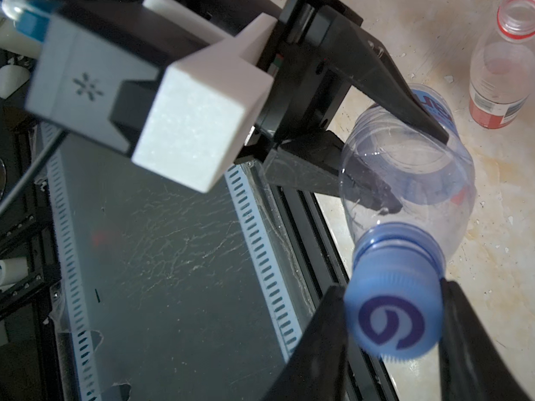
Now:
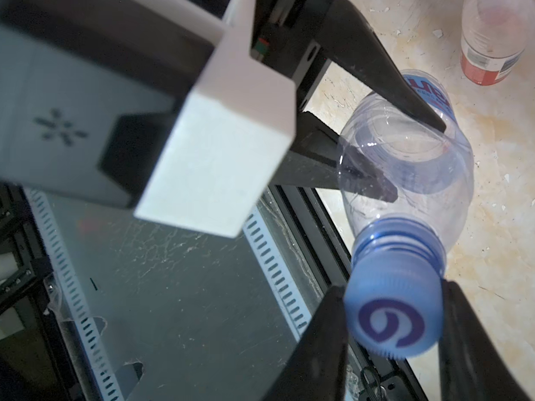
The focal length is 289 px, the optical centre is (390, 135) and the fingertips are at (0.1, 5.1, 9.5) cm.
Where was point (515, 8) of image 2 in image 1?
[518, 61]
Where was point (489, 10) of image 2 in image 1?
[494, 62]
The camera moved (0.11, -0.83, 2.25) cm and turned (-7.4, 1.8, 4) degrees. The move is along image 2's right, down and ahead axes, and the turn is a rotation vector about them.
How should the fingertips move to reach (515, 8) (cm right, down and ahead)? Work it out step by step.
Same point in image 1: (518, 61)
Lens distortion: small, but non-square pixels can throw off triangulation
Estimated depth ≈ 20.4 cm
Right of the camera ≈ 8.9 cm
Down from the camera ≈ -8.3 cm
Offset = (right, down, depth) − fingertips = (8.9, -8.3, 20.4) − (0.1, 5.1, 9.5) = (8.8, -13.4, 10.9) cm
Between the fingers? no
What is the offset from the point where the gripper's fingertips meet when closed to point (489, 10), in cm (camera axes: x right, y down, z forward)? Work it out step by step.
Same point in image 1: (494, 62)
Lens distortion: small
Corrected for the turn = (494, 62) rotated by (7.4, -1.8, -4) degrees = (481, 15)
Disparity in x = 481 − 489 = -8 px, too small to triangulate
Estimated depth ≈ 21.2 cm
Right of the camera ≈ 7.3 cm
Down from the camera ≈ -8.5 cm
Offset = (right, down, depth) − fingertips = (7.3, -8.5, 21.2) − (0.1, 5.1, 9.5) = (7.2, -13.6, 11.7) cm
Between the fingers? no
